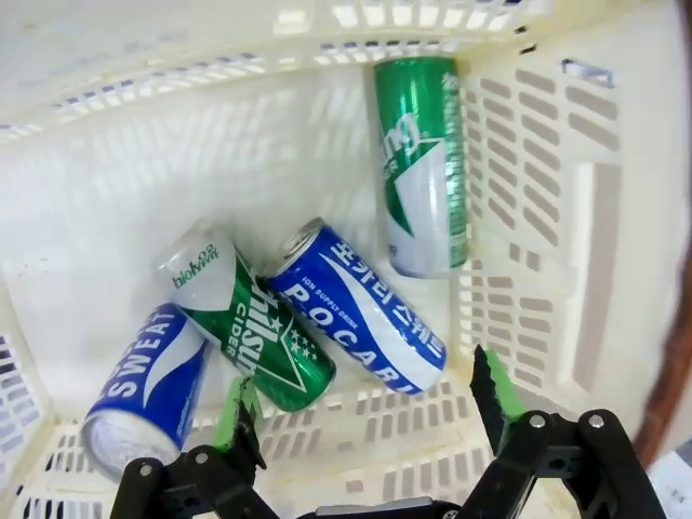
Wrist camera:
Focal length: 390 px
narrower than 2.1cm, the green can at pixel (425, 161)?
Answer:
no
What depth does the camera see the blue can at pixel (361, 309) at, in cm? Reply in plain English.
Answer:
That's 23.3cm.
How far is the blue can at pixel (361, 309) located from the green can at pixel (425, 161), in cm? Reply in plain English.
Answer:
Roughly 9.4cm in a straight line.
